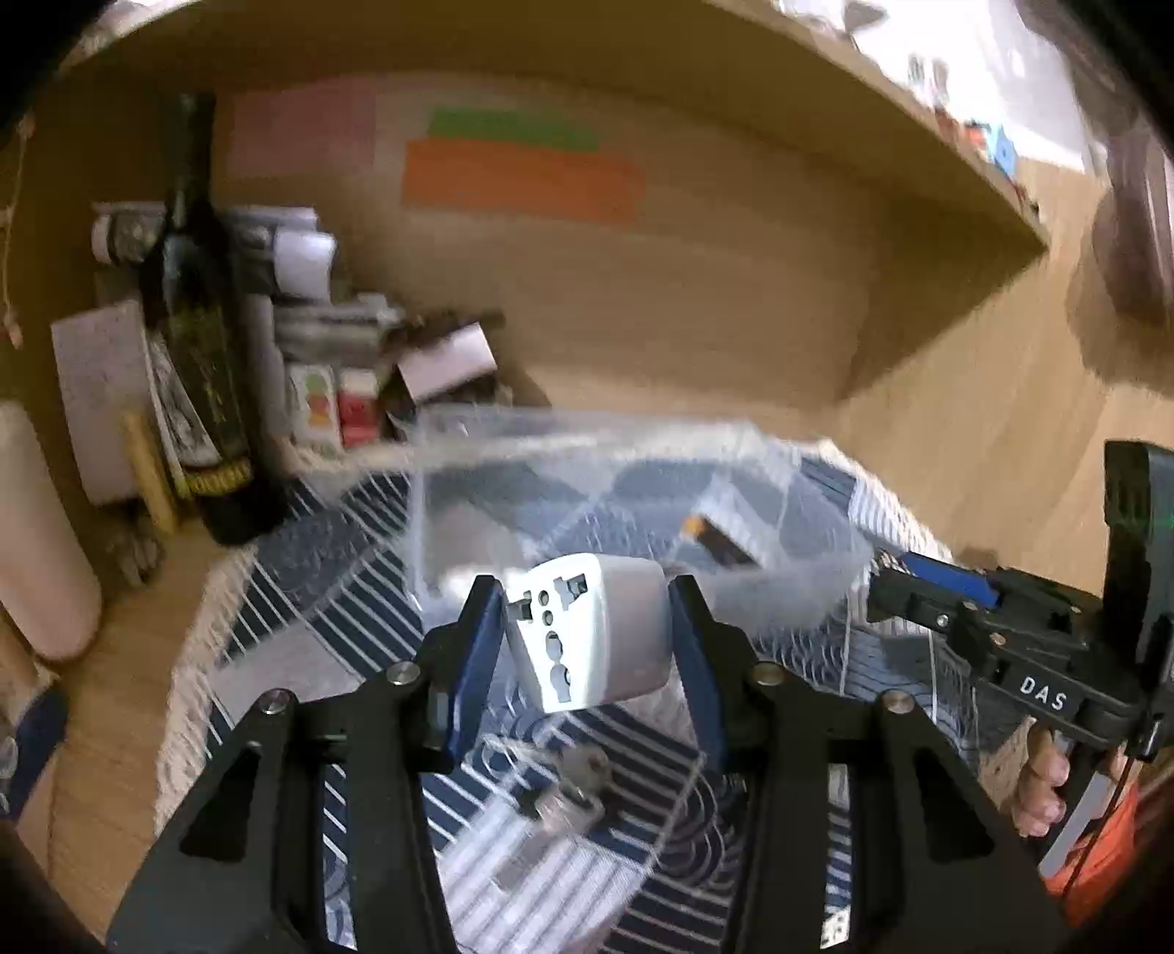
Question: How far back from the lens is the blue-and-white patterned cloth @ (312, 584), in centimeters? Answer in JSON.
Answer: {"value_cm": 22.6}

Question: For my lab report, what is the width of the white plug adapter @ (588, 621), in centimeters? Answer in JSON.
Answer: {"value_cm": 3.9}

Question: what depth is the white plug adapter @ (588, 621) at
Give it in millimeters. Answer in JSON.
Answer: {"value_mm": 93}

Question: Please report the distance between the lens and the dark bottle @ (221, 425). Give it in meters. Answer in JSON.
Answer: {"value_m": 0.198}

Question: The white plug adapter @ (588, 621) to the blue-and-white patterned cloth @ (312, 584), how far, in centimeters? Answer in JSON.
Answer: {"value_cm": 21.3}

